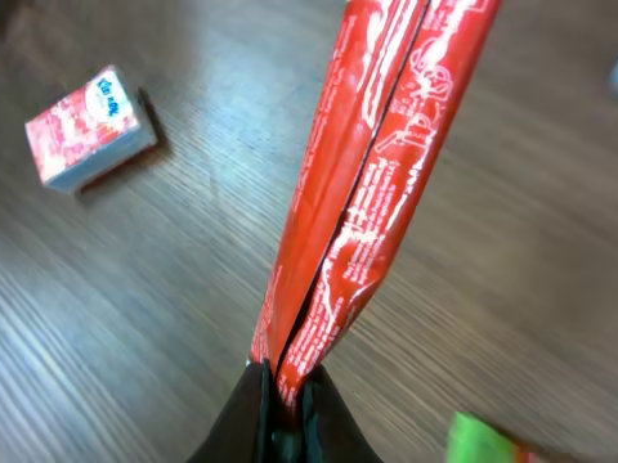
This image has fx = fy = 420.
The surface at x=134, y=287 and the long red snack packet located at x=370, y=193: distance?
0.221 m
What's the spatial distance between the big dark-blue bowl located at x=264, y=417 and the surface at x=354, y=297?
No big dark-blue bowl in view
Check whether the distance from the camera to the surface at x=464, y=237 is below 0.32 m. (Y/N)
Y
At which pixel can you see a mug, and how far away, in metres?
Mug not found
